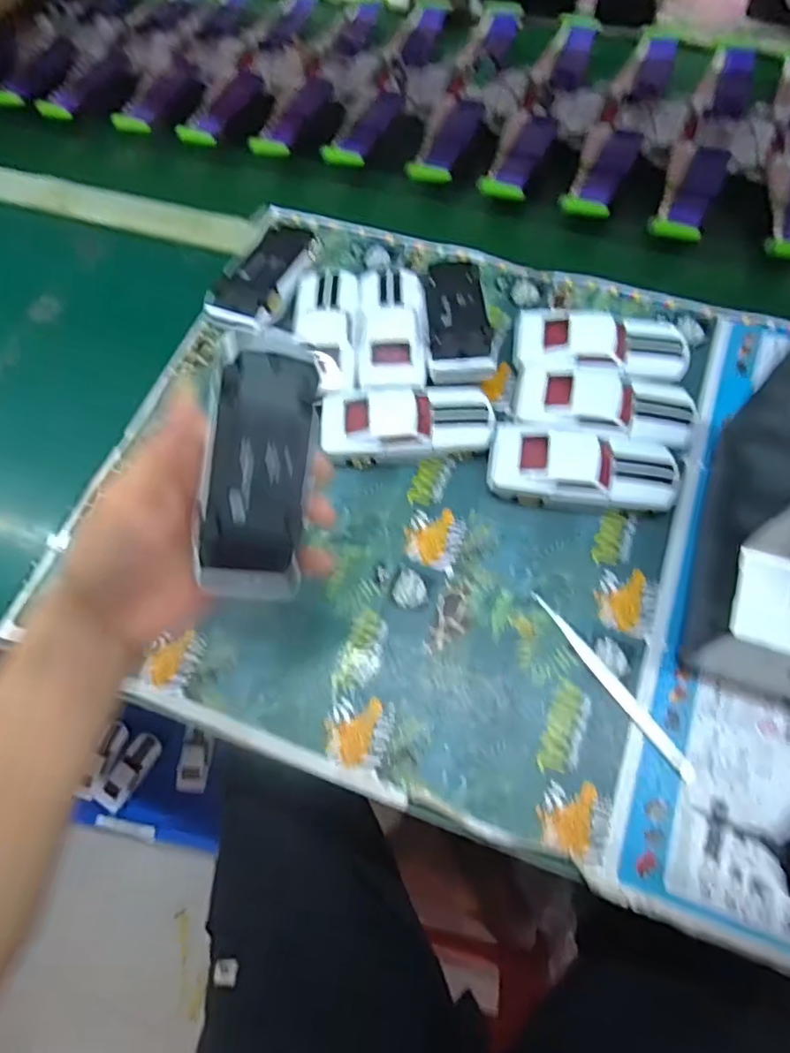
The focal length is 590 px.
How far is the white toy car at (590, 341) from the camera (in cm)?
46.9
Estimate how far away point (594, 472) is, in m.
0.41
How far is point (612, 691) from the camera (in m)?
0.38
